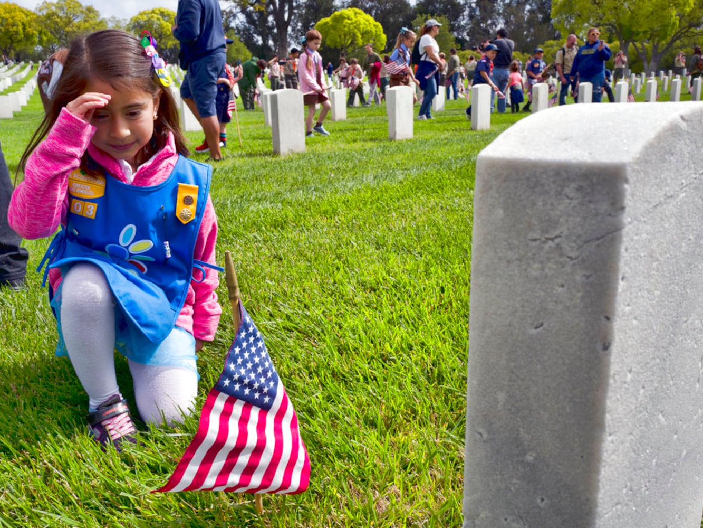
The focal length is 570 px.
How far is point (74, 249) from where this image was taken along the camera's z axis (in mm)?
1931

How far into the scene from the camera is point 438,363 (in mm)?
2070

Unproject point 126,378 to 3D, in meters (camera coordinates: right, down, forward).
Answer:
(-0.86, 0.43, 2.19)

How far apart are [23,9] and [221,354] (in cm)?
8300

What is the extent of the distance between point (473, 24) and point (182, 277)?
2604 inches

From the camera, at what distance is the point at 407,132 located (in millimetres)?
9104

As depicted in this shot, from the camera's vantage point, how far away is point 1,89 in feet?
105

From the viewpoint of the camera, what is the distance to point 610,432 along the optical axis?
0.85m

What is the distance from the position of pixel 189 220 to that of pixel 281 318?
2.23ft

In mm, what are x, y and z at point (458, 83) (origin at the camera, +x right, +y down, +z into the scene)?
(4549, -7690, 24516)

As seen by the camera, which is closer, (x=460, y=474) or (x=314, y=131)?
(x=460, y=474)

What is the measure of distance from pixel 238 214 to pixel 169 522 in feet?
9.70

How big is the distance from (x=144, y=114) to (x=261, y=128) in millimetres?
10992

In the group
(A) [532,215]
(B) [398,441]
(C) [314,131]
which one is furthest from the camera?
(C) [314,131]

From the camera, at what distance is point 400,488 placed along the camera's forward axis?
4.95 feet

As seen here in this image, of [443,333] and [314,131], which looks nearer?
[443,333]

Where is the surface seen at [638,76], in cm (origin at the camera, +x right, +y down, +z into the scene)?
(2008, -1310, 4002)

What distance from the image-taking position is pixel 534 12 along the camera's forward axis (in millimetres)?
62740

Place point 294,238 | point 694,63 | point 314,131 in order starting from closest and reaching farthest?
1. point 294,238
2. point 314,131
3. point 694,63

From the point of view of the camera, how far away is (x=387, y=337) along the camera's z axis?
2.25 meters

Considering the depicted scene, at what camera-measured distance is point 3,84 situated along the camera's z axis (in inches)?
1275

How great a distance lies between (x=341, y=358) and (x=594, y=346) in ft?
4.63

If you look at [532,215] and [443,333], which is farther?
[443,333]
